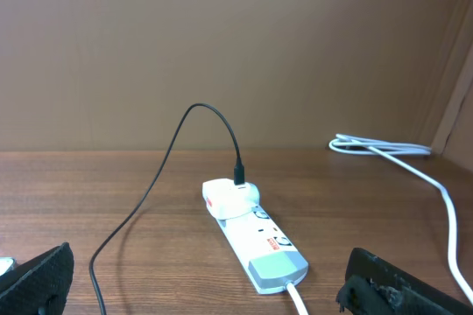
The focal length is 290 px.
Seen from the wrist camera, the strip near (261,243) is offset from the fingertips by 58 millimetres to the right.
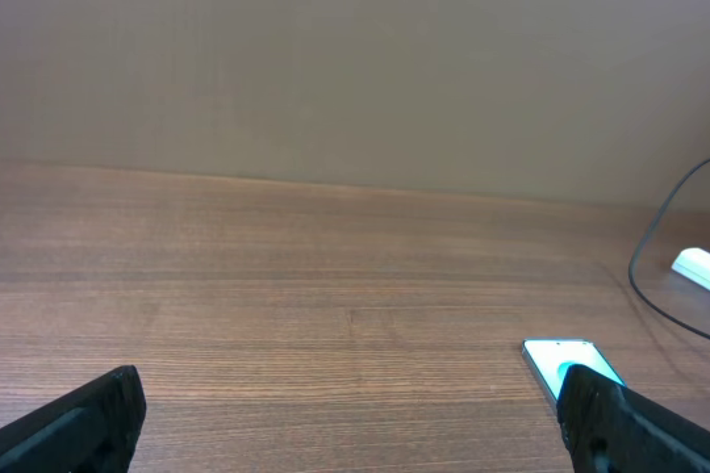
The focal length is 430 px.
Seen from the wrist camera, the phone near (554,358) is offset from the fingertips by 169 millimetres to the right.
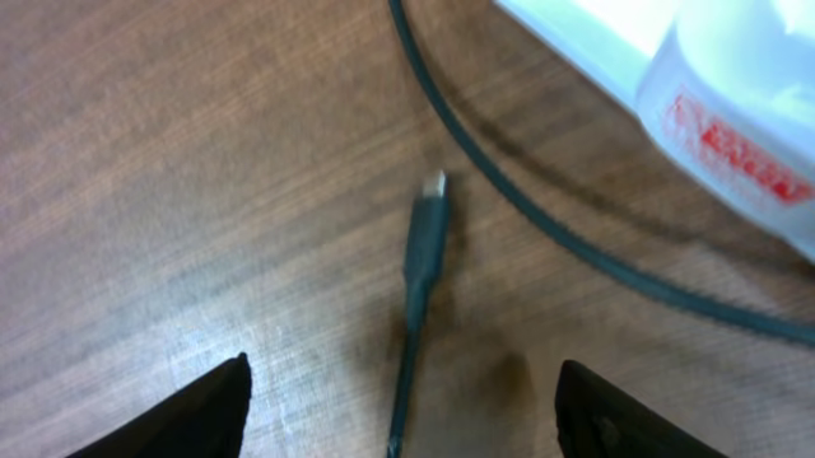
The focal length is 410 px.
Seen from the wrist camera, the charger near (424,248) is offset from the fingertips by 6 millimetres to the right.
